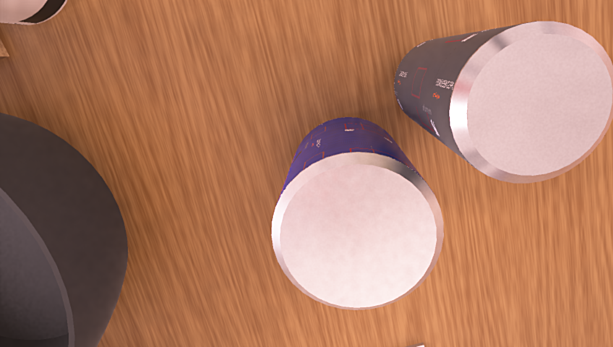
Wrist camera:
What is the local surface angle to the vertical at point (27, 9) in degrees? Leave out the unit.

0

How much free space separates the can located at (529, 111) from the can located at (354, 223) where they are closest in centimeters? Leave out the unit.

1.6

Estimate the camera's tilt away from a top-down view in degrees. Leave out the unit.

16

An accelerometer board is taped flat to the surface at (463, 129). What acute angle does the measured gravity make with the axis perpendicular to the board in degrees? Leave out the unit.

45

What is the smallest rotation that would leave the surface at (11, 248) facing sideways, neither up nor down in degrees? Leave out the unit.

90

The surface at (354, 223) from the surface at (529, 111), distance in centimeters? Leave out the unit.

7.7

